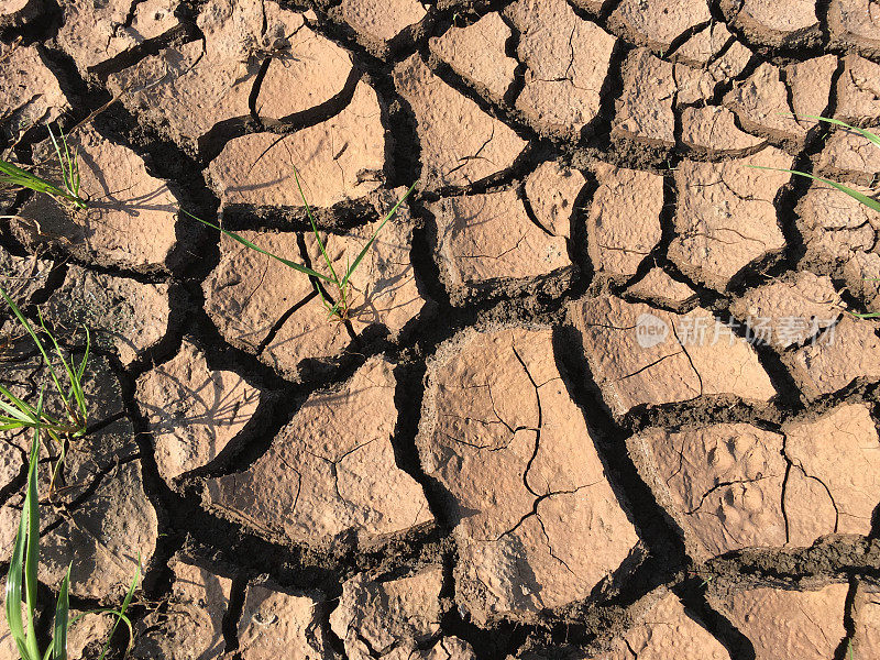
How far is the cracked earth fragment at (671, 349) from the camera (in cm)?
53.4
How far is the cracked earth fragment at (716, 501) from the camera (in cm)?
51.1
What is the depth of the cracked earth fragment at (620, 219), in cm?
56.2
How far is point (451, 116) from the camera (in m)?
0.574
